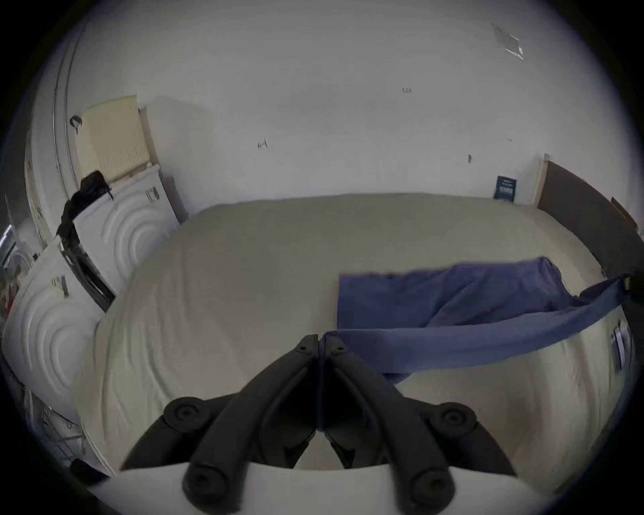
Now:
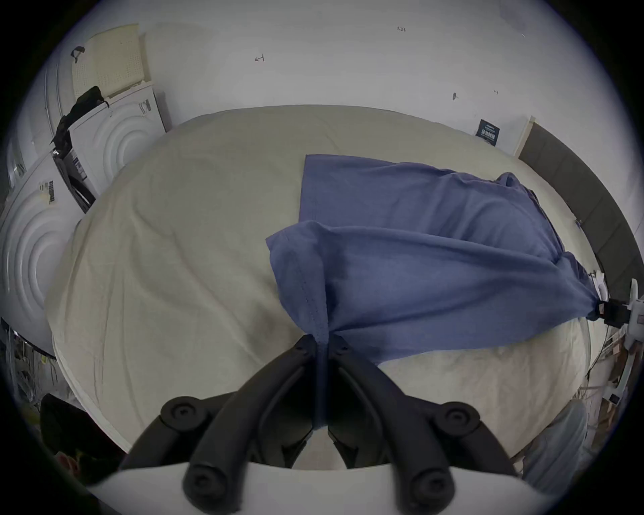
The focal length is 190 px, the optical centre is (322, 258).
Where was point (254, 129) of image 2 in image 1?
[260, 258]
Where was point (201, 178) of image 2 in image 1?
[212, 352]
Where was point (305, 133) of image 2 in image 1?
[316, 278]
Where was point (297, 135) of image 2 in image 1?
[307, 283]
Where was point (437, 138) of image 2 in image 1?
[462, 235]
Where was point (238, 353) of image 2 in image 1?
out of view
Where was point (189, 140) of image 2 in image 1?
[196, 258]
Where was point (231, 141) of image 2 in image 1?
[237, 284]
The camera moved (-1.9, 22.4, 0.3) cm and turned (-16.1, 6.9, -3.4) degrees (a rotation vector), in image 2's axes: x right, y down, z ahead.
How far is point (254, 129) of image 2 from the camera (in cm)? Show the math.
Match in image 1: (260, 258)
Lens distortion: too large to triangulate
Estimated depth: about 43.5 cm
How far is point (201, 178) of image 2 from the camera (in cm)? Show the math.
Match in image 1: (212, 352)
Lens distortion: too large to triangulate
Estimated depth: about 28.4 cm
